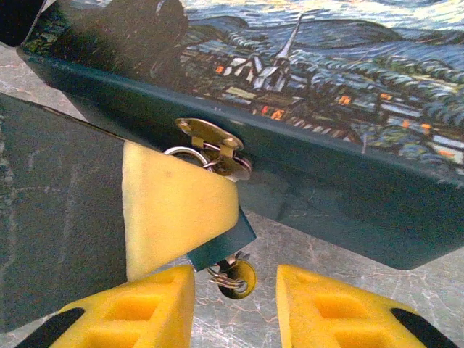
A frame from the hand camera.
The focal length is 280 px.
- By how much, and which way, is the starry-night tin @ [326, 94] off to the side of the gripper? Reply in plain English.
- That's 1.1 inches right.
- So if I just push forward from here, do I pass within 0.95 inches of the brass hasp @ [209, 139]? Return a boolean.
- False
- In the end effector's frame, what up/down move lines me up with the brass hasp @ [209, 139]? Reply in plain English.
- Go 1.5 inches up.
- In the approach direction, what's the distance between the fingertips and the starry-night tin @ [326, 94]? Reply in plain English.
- 0.7 inches along the approach axis.
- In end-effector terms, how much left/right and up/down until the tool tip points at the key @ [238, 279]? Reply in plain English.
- 0.0 inches right and 0.7 inches down, roughly.
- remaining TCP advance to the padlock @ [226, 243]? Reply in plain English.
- 0.6 inches.
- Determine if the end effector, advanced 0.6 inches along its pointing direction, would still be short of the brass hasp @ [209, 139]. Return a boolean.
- True
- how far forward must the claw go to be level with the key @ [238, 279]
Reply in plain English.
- 0.6 inches.
